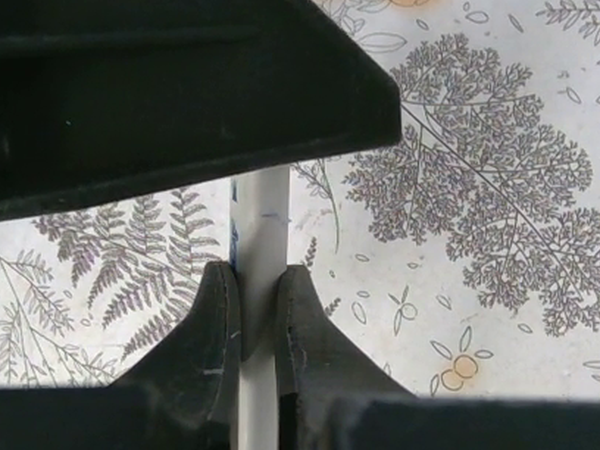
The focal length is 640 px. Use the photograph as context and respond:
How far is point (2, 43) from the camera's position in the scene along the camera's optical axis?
0.083 metres

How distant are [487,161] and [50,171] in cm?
20.2

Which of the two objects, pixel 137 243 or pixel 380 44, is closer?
pixel 380 44

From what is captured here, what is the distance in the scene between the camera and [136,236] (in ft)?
0.985

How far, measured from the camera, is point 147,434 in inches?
1.42

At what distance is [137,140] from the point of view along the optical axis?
4.03 inches

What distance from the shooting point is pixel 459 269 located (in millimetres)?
266

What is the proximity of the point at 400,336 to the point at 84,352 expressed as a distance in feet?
0.503

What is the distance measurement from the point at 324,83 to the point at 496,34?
0.172m

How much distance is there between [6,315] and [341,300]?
0.569ft

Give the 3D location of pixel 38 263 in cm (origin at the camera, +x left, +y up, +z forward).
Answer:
(13.2, -2.0, 31.4)

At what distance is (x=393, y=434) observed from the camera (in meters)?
0.034

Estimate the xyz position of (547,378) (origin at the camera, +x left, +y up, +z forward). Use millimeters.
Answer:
(-98, -61, 259)

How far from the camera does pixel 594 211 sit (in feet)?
0.831

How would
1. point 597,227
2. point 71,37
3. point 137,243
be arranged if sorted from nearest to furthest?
point 71,37
point 597,227
point 137,243

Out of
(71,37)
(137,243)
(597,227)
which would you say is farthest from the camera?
(137,243)

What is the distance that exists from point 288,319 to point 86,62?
5.2cm

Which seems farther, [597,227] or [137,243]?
[137,243]

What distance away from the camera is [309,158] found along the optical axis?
0.117 m

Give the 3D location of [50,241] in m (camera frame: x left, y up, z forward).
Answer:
(0.125, -0.008, 0.312)

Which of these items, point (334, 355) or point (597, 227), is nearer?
point (334, 355)

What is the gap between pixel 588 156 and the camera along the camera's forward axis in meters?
0.253
